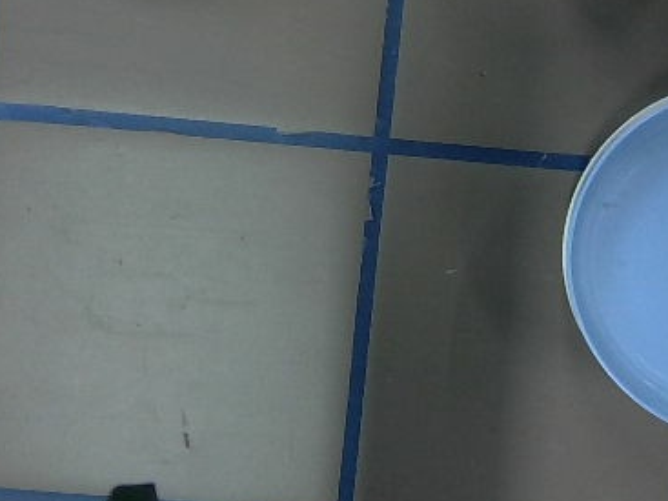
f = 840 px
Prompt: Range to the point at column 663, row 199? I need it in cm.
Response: 51.3 cm

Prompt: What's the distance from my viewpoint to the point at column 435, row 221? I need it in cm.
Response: 52.1 cm

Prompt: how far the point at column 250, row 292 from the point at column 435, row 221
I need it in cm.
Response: 12.3 cm

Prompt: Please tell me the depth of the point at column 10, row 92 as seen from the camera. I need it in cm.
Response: 50.4 cm

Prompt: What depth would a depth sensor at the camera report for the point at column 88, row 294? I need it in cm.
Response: 52.2 cm

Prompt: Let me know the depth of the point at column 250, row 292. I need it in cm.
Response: 52.4 cm

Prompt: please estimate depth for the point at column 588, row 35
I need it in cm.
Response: 50.6 cm

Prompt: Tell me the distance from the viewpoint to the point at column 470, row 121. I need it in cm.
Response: 51.3 cm

